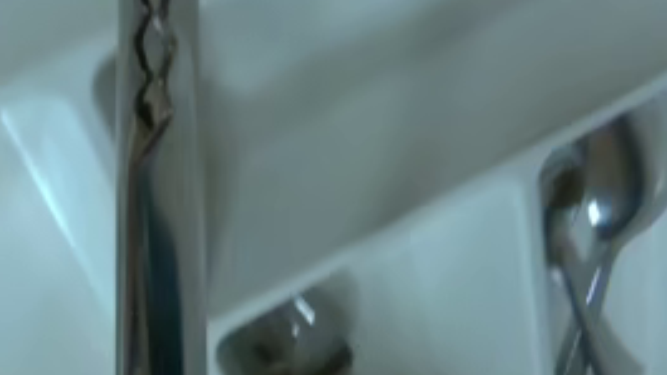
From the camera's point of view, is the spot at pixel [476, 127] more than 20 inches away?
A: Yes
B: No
B

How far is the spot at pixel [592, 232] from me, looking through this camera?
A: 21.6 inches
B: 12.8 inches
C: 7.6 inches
B

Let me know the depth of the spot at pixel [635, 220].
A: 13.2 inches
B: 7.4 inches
A

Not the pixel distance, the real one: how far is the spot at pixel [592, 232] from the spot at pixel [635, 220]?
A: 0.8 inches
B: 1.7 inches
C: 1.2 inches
A

